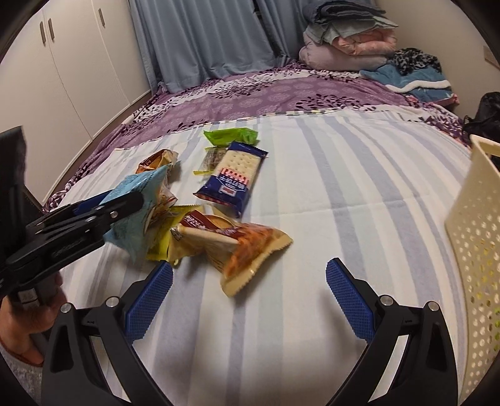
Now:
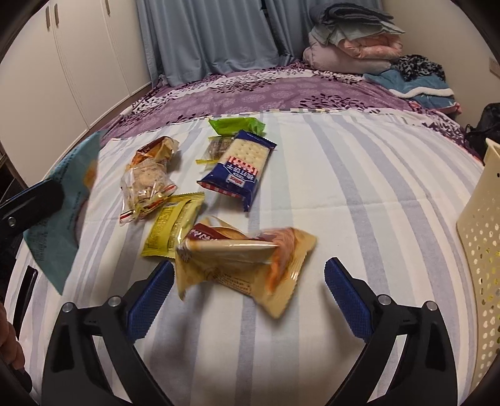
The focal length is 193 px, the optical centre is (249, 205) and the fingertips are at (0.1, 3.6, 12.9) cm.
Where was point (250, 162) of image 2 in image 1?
[241, 172]
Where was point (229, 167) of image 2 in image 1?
[221, 179]
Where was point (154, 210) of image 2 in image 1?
[157, 220]
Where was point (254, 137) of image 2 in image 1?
[246, 147]
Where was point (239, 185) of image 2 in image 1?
[231, 194]
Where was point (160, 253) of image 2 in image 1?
[160, 257]
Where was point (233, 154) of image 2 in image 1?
[225, 166]
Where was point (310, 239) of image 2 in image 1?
[284, 239]
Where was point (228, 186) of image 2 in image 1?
[221, 196]
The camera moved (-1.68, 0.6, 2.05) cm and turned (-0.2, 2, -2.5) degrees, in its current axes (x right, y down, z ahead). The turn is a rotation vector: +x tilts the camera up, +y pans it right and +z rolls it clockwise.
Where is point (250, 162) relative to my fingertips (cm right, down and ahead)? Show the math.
Match in image 1: (241, 172)
Lens distortion: small
Without the rotation = (241, 172) rotated by (0.2, -2, 2.5) degrees = (236, 171)
Disparity in x = 236 - 250 = -14 px
Pixels from centre = 236 - 249 = -13 px
Depth = (focal length * move right - pixels from centre * move ahead) / disparity = (193 * (-1.68) - (-13) * 2.05) / (-14) = (-324.24 - (-26.65)) / (-14) = -297.59 / (-14) = 21.3 cm
Right of the camera: about 0.1 cm
Down from the camera: about -4.9 cm
From the fingertips = (right, down, depth) - fingertips = (0.1, -4.9, 21.3) - (0.1, 3.6, 12.9) = (0.0, -8.5, 8.4) cm
Between the fingers? no
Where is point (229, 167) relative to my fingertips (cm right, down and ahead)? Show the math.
Match in image 1: (221, 179)
Lens distortion: small
Without the rotation = (221, 179) rotated by (0.2, -2, 2.5) degrees = (215, 177)
Disparity in x = 215 - 229 = -14 px
Pixels from centre = 215 - 249 = -34 px
Depth = (focal length * move right - pixels from centre * move ahead) / disparity = (193 * (-1.68) - (-34) * 2.05) / (-14) = (-324.24 - (-69.7)) / (-14) = -254.54 / (-14) = 18.2 cm
Right of the camera = (x - centre x) * depth / focal length = (229 - 249) * 18.2 / 193 = -1.9 cm
Down from the camera = (y - centre y) * depth / focal length = (167 - 205) * 18.2 / 193 = -3.6 cm
From the fingertips = (right, down, depth) - fingertips = (-1.9, -3.6, 18.2) - (0.1, 3.6, 12.9) = (-2.0, -7.2, 5.3) cm
Between the fingers? no
